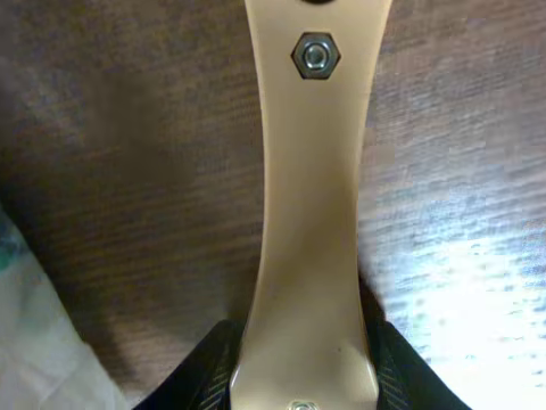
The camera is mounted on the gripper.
From this vantage point, how far off is the tan tool handle located at (309, 205), in metres?
0.08 meters
How far off is the spot at pixel (159, 383) from the tan tool handle located at (309, 205), in metres?
0.07 meters
Guess how far the spot at pixel (54, 66) is from the lens. I need it in metres.
0.08 meters
Find the distance between the spot at pixel (222, 211) and the camera. I need it in metres.
0.09 meters
Is the spot at pixel (341, 284) less than 0.05 meters away from where the picture was taken?
No
Roughly how far is the spot at pixel (54, 66) from the spot at pixel (341, 284) in the actual scene, in metres?
0.08 meters
camera to the spot at pixel (441, 35) distance pls
I need it in metres.
0.07 meters
Determine the additional camera distance of the spot at pixel (159, 383) over the spot at pixel (328, 101). I need it in metres.
0.03 meters
